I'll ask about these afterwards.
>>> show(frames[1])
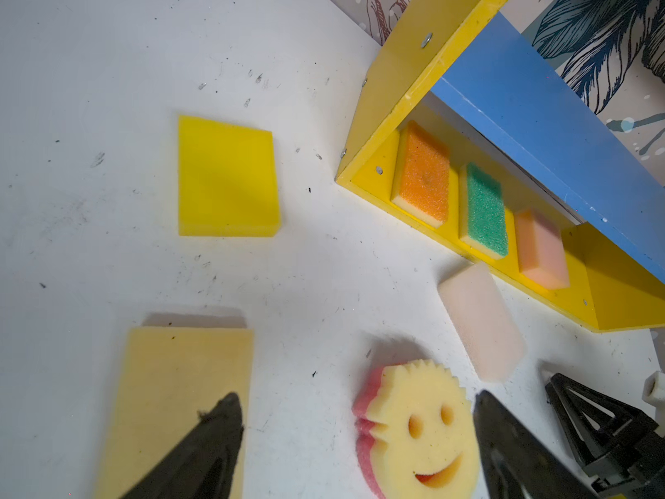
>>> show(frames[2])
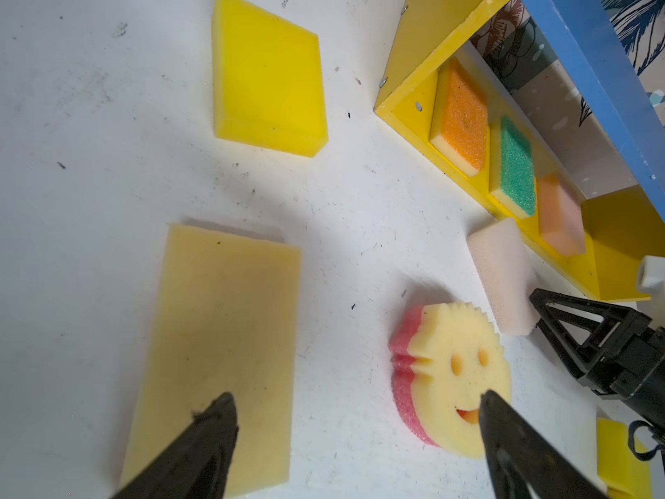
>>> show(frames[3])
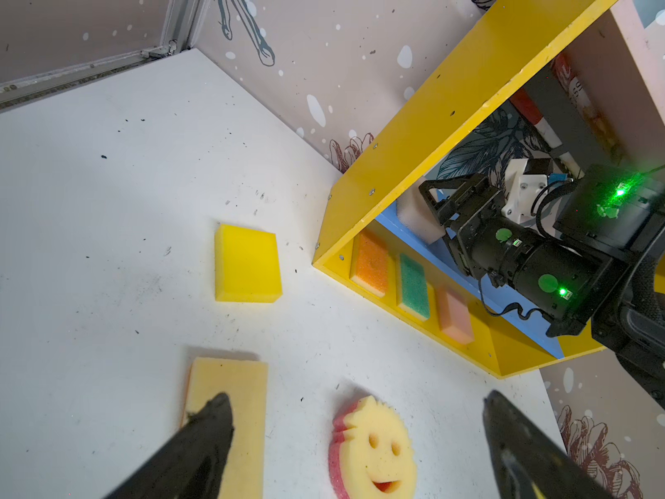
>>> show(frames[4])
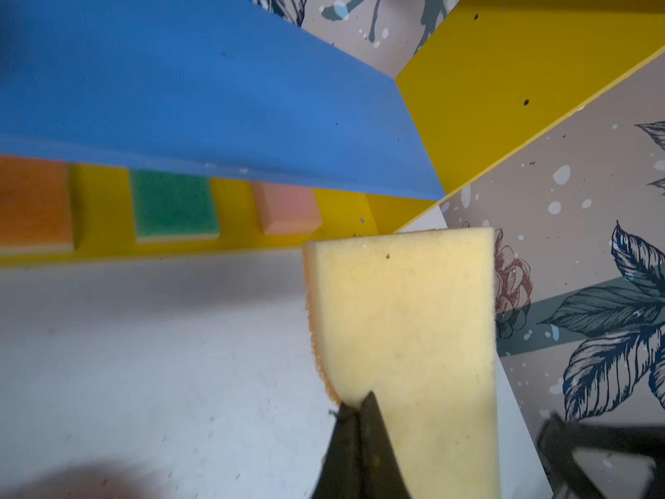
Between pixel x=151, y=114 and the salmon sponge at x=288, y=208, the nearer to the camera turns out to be pixel x=151, y=114.
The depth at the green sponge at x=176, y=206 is 28.2 centimeters.
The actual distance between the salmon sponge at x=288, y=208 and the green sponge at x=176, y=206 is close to 11.5 centimeters.
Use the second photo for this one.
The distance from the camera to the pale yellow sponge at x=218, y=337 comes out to 14.4 centimeters.
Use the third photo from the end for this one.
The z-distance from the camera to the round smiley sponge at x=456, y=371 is 20.5 centimeters.
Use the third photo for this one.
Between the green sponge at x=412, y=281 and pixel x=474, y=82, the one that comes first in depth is pixel x=474, y=82.
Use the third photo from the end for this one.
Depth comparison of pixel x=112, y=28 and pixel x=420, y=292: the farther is pixel x=420, y=292.
